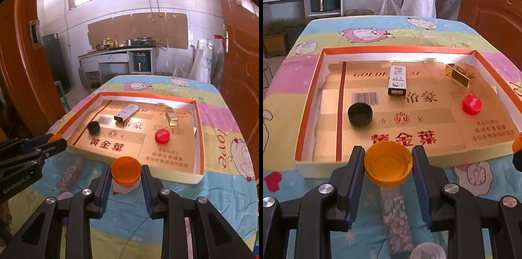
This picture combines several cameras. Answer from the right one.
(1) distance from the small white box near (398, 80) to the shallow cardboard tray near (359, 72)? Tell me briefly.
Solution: Around 7.5 cm.
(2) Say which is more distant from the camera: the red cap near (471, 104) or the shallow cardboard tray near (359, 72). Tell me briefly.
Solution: The shallow cardboard tray sits farther back.
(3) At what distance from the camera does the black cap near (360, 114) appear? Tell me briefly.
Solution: 23.0 cm from the camera.
